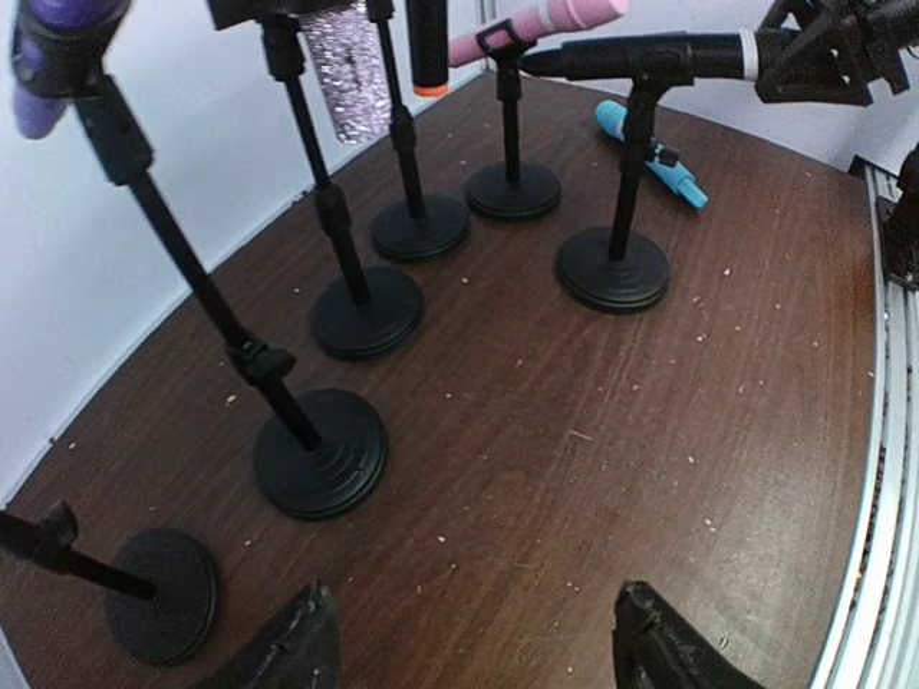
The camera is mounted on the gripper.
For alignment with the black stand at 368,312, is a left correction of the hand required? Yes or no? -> Yes
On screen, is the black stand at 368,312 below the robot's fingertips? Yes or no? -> No
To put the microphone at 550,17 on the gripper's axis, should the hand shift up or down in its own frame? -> up
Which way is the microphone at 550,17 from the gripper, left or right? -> right
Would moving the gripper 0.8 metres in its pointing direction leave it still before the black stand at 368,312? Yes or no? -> No
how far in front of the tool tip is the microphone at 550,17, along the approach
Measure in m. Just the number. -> 0.363
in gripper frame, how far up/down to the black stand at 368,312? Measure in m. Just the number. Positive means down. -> 0.052
